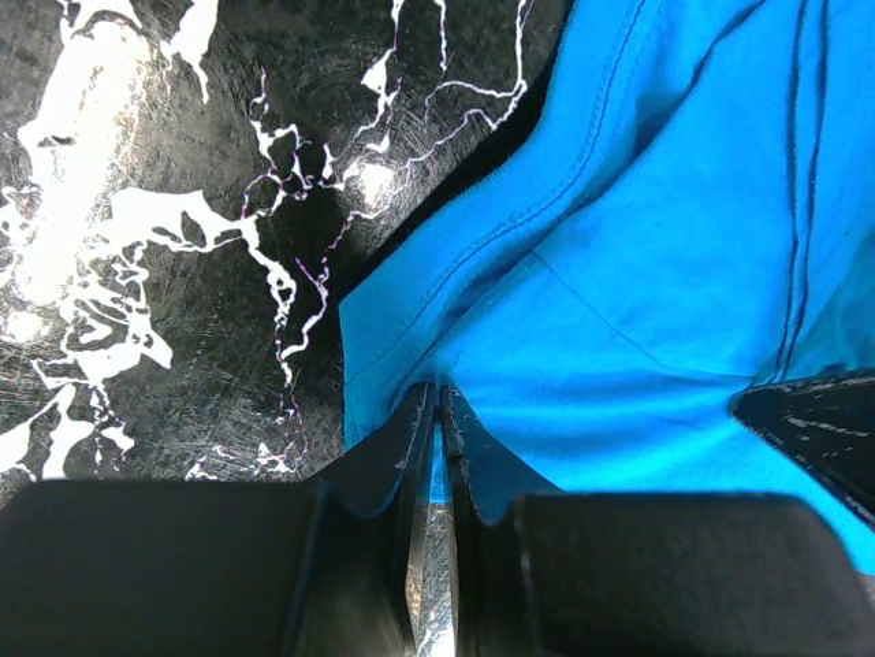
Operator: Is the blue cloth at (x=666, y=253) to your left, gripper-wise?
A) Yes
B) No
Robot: B) No
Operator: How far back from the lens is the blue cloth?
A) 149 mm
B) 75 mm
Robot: A) 149 mm
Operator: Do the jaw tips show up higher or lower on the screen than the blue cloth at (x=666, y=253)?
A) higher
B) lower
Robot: B) lower
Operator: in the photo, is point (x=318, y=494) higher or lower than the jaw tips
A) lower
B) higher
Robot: A) lower
